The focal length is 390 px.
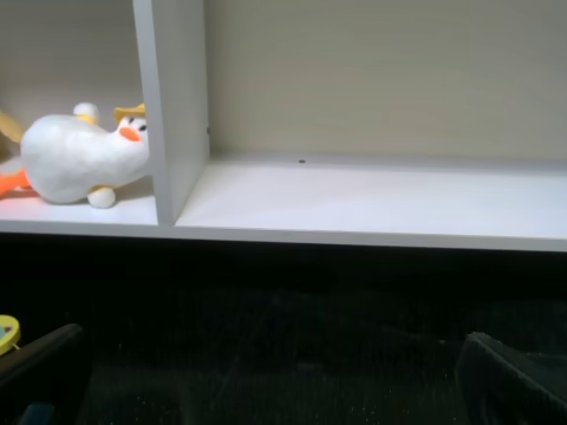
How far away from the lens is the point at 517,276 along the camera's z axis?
15.76 inches

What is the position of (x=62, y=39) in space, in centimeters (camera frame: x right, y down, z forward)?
(-23.6, -18.4, 40.4)

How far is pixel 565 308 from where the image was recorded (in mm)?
360

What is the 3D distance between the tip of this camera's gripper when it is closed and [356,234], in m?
0.221

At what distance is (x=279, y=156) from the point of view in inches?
18.33

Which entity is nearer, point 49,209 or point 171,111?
point 171,111

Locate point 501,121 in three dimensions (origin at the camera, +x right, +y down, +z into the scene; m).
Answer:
(0.255, -0.107, 0.458)

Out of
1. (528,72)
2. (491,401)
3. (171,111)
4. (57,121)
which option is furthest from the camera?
(528,72)

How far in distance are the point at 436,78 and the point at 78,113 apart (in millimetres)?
373

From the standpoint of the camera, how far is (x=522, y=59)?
0.429m

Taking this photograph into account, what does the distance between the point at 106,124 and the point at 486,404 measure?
1.460 feet

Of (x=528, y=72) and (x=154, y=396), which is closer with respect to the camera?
(x=154, y=396)

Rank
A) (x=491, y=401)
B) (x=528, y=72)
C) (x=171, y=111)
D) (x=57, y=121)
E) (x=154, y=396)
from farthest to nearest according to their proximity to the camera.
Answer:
(x=528, y=72) → (x=57, y=121) → (x=171, y=111) → (x=154, y=396) → (x=491, y=401)

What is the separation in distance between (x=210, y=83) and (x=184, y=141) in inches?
5.33

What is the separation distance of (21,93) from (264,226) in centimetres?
33.6

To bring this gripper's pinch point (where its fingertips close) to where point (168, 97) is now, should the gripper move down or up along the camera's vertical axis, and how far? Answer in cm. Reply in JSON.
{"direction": "up", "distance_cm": 11.8}

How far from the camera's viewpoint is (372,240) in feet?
1.028

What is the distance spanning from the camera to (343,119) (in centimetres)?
46.1

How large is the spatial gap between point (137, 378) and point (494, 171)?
415 mm

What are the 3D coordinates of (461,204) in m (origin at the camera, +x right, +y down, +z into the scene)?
(0.165, -0.007, 0.363)

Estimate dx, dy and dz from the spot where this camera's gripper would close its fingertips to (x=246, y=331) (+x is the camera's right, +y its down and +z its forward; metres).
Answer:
(-0.030, 0.070, 0.230)

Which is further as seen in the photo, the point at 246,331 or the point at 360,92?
the point at 360,92

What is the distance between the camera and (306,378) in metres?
0.288

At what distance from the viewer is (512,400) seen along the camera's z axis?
0.076 m

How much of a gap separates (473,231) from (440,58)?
0.218 m

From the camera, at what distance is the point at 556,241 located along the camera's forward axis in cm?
31.4

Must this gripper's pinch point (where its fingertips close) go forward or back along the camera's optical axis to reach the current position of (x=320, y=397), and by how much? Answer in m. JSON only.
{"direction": "forward", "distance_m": 0.175}
